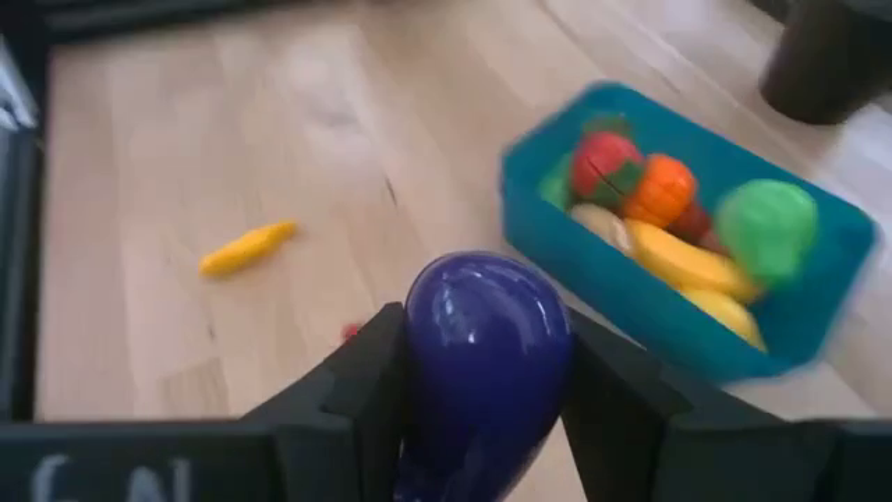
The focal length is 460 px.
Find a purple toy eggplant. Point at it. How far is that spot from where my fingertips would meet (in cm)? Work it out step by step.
Where the fingertips would meet: at (488, 326), depth ≈ 10.9 cm
Purple toy eggplant: at (491, 339), depth ≈ 8.1 cm
Ahead = object depth − fingertip depth = 8.1 − 10.9 = -2.8 cm
Right of the fingertips ≈ -0.2 cm
Down from the fingertips ≈ -0.3 cm
Straight-line distance = √(ahead² + right² + down²) = √((-2.8)² + (-0.2)² + (-0.3)²) = 2.8 cm
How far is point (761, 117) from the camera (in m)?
0.412
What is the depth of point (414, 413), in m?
0.086
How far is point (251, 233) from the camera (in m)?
0.309
